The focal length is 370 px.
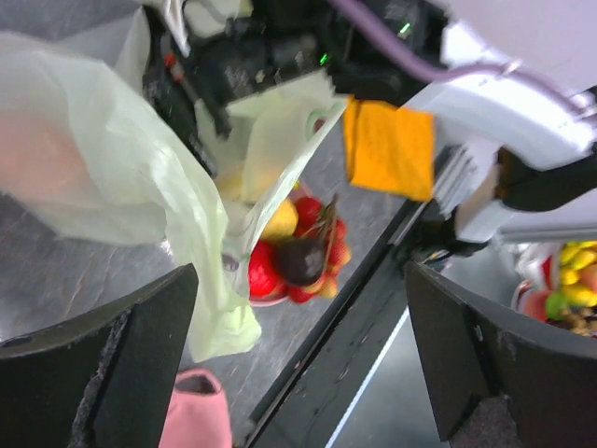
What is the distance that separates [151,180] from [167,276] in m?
0.060

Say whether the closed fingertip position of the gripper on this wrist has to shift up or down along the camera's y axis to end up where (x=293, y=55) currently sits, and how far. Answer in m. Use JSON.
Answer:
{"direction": "up", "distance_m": 0.152}

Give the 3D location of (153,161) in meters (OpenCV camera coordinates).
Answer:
(-0.067, -0.029, 0.163)

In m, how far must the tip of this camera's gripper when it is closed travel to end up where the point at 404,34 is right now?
0.203

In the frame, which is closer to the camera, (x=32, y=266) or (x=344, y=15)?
(x=344, y=15)

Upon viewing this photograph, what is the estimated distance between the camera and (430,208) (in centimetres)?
78.7

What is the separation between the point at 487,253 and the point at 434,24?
81.5 centimetres

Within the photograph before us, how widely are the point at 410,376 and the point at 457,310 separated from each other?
69.8cm

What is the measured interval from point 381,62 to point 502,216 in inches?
13.81

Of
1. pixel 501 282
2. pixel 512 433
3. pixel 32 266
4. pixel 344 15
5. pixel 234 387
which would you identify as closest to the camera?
pixel 512 433

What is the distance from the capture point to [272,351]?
52.9 centimetres

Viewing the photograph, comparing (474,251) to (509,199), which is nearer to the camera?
(509,199)

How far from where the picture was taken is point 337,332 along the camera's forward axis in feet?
1.995

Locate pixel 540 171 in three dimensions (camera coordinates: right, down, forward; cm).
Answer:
(24.3, -5.5, 37.2)

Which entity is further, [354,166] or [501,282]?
[501,282]

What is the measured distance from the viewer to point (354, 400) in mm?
618

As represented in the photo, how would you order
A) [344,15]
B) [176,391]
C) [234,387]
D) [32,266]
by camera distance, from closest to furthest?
[344,15]
[32,266]
[176,391]
[234,387]

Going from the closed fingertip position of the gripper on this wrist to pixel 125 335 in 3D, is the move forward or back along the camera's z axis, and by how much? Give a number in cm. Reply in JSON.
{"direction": "back", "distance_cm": 5.9}

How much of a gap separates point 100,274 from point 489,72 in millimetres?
426

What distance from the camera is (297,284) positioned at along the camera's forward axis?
42.9cm

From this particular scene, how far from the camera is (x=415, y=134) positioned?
0.766 m

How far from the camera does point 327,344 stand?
1.946 feet

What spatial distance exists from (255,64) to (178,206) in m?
0.165

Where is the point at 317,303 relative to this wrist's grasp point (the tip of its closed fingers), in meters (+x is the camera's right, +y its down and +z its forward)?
(0.024, 0.107, 0.439)

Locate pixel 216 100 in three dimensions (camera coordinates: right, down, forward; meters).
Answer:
(-0.071, -0.103, 0.300)

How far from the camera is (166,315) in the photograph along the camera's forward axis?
0.117 metres

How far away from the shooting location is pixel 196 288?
15.0cm
